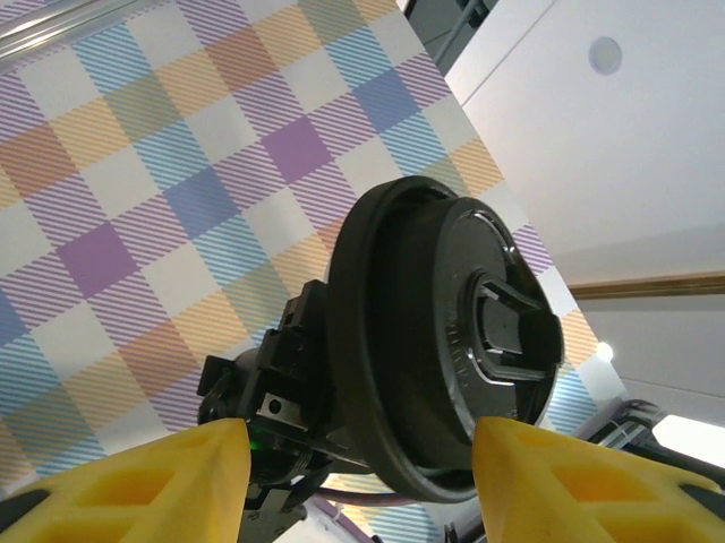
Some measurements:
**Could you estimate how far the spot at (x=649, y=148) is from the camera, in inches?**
66.3 inches from the camera.

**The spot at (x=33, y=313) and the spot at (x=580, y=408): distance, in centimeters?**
Straight line: 89.5 centimeters.

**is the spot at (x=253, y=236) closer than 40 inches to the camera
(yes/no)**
yes

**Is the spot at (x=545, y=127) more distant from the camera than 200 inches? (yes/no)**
no

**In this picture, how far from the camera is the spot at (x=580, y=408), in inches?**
It's roughly 30.4 inches from the lens.

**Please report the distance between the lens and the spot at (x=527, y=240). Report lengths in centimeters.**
The spot at (x=527, y=240) sits about 76.8 centimeters away.

